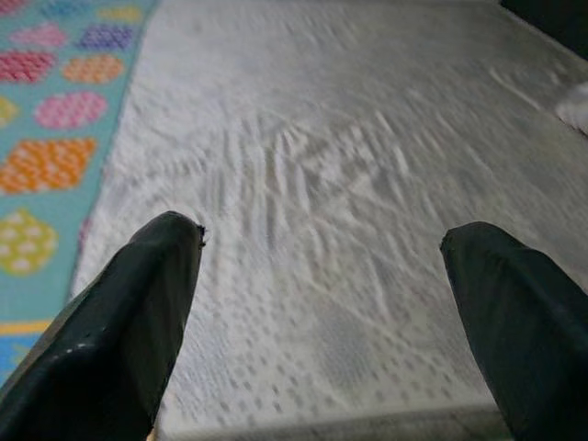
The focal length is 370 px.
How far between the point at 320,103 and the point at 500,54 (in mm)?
653

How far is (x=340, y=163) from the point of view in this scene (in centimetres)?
66.3

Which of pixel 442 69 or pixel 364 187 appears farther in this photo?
pixel 442 69

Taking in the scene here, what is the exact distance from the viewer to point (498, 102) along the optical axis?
884 mm

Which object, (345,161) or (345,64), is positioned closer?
(345,161)

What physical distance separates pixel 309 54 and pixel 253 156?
46.1 centimetres

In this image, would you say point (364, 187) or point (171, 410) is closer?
point (171, 410)

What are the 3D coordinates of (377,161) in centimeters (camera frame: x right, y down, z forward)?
(14.8, -10.1, 67.8)

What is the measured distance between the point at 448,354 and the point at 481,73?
2.760 feet

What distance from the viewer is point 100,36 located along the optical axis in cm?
94.8

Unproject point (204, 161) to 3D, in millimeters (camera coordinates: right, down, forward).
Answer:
(-155, -95, 641)

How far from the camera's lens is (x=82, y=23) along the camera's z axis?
98.7 cm

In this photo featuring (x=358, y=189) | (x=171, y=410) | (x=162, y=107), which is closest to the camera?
(x=171, y=410)

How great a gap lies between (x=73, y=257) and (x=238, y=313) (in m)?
0.233

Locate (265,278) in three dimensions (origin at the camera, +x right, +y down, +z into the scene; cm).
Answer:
(-3.9, 8.0, 48.4)

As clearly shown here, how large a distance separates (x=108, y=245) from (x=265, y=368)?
0.271 metres

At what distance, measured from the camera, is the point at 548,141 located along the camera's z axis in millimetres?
782

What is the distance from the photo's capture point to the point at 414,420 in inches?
15.10

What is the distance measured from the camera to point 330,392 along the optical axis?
1.286ft

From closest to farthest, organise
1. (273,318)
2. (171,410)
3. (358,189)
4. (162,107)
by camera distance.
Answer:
(171,410), (273,318), (358,189), (162,107)

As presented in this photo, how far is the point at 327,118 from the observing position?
2.508 ft

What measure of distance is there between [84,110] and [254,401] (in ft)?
2.094

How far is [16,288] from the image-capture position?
0.446 metres
